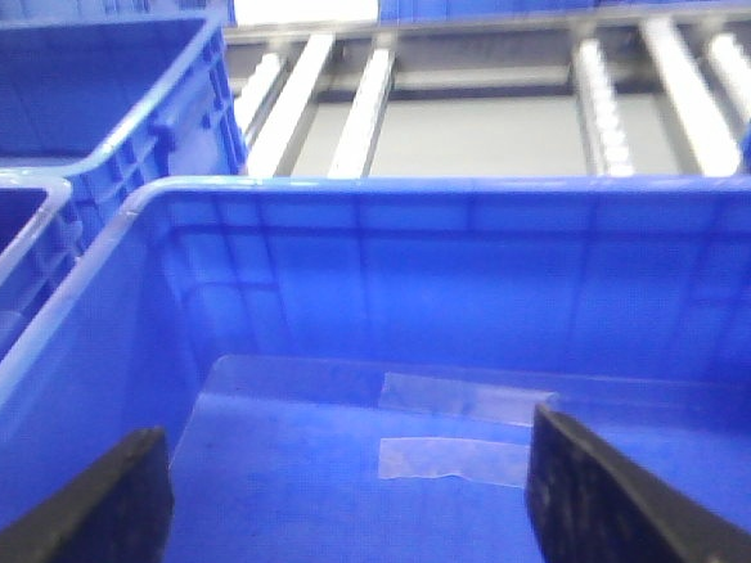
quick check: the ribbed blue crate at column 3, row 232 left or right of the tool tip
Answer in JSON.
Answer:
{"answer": "left"}
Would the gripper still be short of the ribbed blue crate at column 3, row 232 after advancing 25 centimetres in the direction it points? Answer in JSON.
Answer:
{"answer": true}
